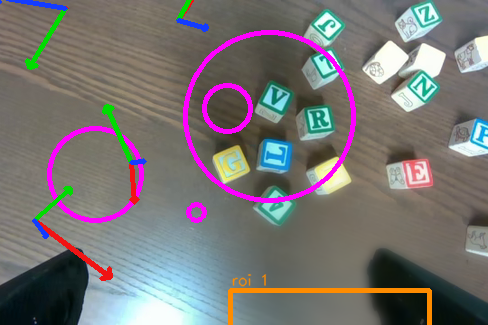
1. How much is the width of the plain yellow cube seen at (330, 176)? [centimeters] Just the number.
3.9
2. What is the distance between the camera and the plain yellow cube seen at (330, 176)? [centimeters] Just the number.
30.6
